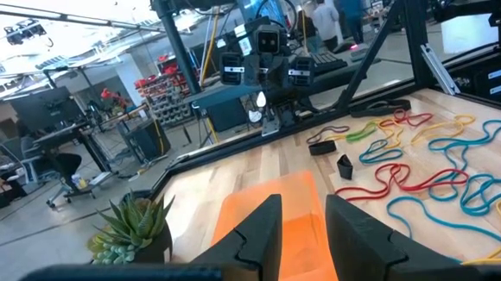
Prompt: In the camera's view, would moving the gripper a little to the left bring it sideways nearer to the potted plant @ (x=135, y=240)?
Response: yes

Prompt: If you cut the photo in half but wanted to keep the potted plant @ (x=135, y=240), which half would you throw away, right or left?
Response: right

